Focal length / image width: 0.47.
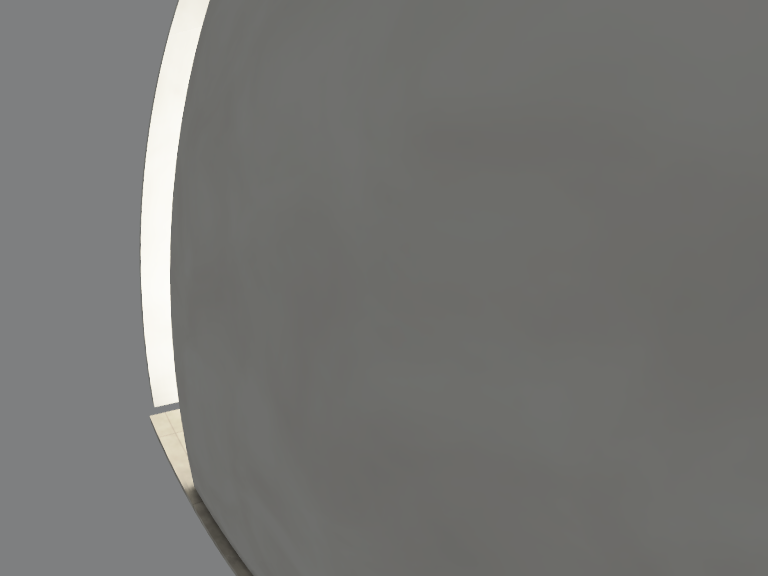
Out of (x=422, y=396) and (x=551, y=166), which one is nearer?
(x=551, y=166)

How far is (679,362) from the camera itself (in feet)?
0.627

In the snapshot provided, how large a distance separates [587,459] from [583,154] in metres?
0.242

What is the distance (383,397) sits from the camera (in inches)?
15.62

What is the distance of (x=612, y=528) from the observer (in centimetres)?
22.0

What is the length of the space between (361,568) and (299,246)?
0.530 m

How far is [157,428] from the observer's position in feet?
5.126

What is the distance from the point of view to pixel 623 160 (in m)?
0.208

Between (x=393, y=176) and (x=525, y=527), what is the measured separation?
1.246 feet

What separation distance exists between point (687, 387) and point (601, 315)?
0.291 feet

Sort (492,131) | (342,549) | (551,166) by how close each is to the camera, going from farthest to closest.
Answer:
(342,549), (492,131), (551,166)

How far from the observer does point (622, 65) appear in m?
0.192

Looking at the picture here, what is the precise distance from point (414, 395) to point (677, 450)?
0.850 ft

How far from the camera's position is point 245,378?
2.164 ft

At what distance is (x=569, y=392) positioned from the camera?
252mm

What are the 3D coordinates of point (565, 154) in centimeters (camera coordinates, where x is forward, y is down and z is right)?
(23.8, -10.2, 13.9)

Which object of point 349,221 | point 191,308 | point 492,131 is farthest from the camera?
point 191,308

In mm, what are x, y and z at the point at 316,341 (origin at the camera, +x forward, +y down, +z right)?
(475, 72, -91)

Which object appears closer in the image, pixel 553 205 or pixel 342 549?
pixel 553 205

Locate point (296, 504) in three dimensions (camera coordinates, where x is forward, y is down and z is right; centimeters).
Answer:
(58.8, 41.3, -16.7)

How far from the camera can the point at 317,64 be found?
431 millimetres

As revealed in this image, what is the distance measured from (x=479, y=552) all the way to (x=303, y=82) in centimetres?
64.8
